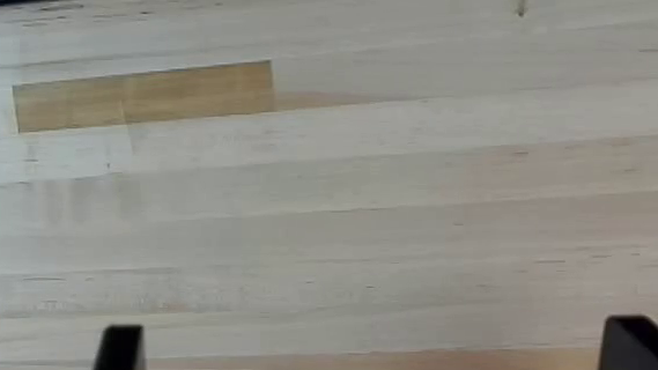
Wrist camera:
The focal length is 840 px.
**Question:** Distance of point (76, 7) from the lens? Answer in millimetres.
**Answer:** about 582 millimetres

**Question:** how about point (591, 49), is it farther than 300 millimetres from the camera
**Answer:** yes

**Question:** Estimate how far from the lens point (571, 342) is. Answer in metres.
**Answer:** about 0.582 metres

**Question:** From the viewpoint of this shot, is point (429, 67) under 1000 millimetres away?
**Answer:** yes

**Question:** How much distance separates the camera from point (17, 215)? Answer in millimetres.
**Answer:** about 604 millimetres

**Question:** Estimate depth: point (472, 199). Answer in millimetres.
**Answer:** about 576 millimetres

